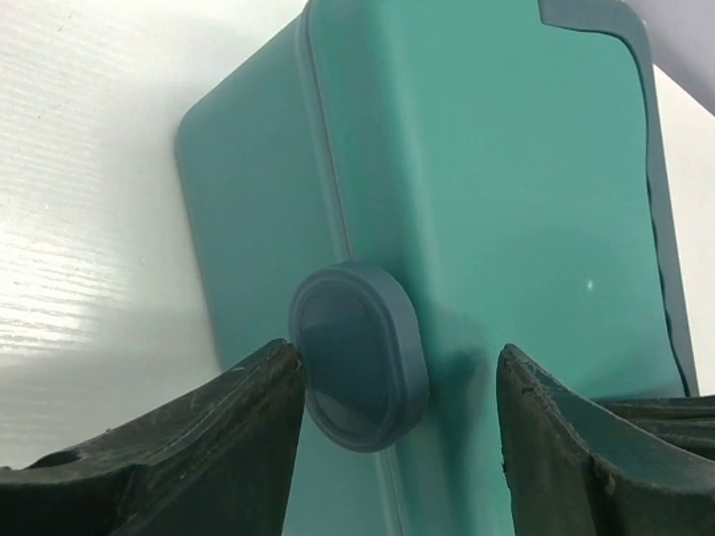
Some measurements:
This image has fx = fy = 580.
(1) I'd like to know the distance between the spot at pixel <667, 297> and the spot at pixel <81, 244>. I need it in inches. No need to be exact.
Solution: approx. 9 in
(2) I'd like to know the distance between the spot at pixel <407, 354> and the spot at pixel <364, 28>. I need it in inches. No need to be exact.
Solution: approx. 3 in
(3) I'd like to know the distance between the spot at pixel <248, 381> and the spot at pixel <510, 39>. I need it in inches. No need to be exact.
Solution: approx. 5 in
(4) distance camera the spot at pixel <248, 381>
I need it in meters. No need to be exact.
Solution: approx. 0.11 m
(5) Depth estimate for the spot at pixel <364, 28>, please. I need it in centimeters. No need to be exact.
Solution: approx. 15 cm
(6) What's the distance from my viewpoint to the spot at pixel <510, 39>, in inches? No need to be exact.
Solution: approx. 7 in
